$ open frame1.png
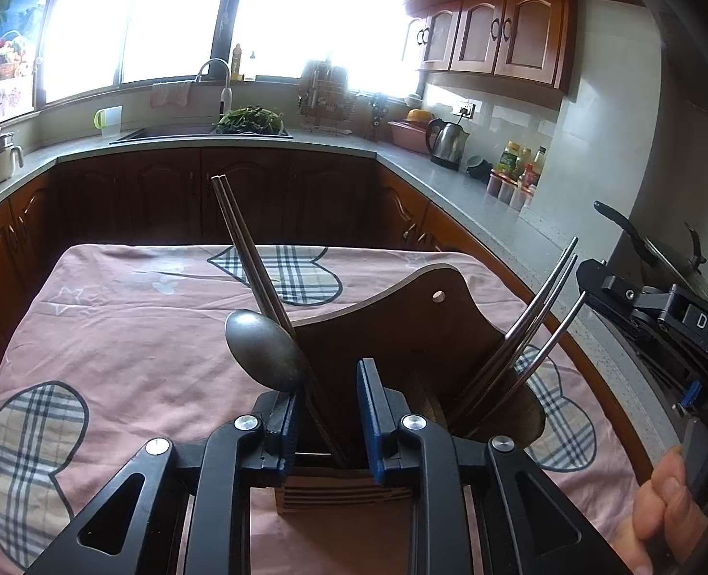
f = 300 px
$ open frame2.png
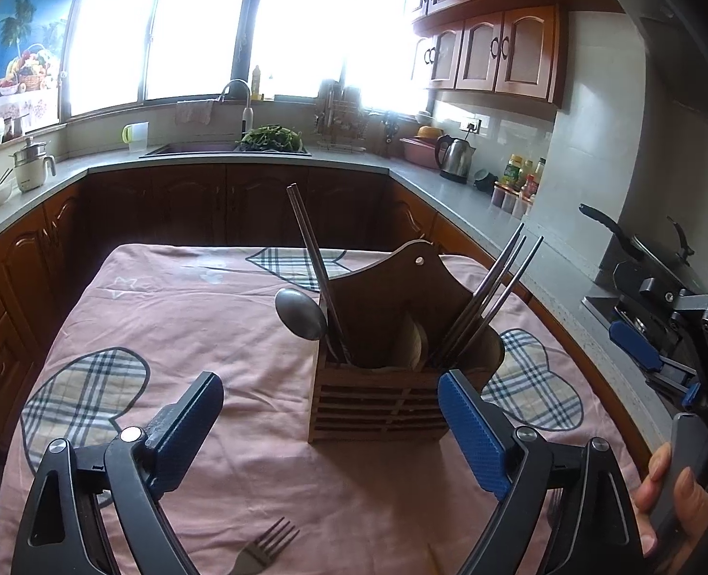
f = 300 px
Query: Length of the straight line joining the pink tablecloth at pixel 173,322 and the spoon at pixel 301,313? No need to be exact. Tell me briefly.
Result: It's about 273 millimetres.
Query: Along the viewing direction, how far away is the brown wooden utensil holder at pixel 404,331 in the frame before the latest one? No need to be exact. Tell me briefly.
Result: I'd say 148 millimetres.
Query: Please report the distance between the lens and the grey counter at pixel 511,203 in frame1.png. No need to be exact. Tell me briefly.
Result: Estimated at 937 millimetres.
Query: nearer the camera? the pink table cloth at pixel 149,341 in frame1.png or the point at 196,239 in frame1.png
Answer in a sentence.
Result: The pink table cloth at pixel 149,341 in frame1.png sits closer.
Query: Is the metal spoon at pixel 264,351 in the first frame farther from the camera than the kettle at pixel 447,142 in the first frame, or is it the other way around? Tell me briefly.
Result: The kettle is further away.
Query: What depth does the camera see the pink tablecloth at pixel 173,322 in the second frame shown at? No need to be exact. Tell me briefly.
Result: Maybe 336 millimetres.
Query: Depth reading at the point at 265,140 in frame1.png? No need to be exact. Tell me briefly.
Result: I'd estimate 1001 millimetres.
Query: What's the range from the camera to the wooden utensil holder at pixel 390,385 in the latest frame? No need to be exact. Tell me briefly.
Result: Roughly 209 millimetres.
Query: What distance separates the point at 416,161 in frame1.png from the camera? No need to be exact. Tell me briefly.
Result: Maybe 1190 millimetres.
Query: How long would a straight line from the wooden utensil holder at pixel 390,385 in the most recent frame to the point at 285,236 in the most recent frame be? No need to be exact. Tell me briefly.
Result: Roughly 1226 millimetres.
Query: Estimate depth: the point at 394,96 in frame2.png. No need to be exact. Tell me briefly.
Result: About 1704 millimetres.
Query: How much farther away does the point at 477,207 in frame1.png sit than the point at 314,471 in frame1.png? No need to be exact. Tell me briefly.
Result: 666 millimetres farther.
